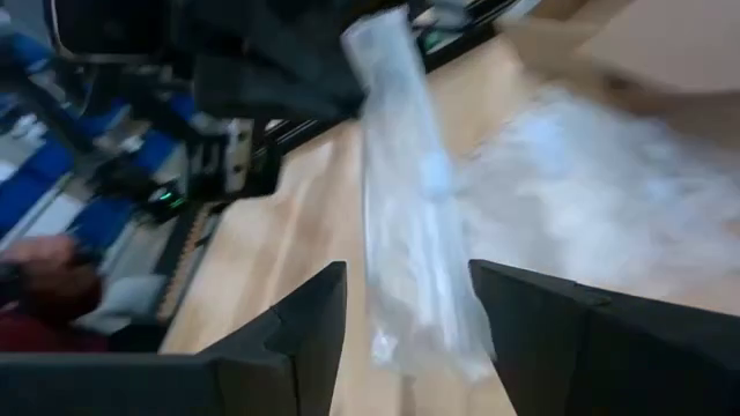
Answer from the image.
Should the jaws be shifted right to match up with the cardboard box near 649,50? Yes
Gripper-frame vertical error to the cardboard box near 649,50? Up 67 millimetres
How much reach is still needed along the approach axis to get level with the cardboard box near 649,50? 128 millimetres
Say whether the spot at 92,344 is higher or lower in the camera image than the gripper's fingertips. Lower
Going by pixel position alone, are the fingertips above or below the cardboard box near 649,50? Below
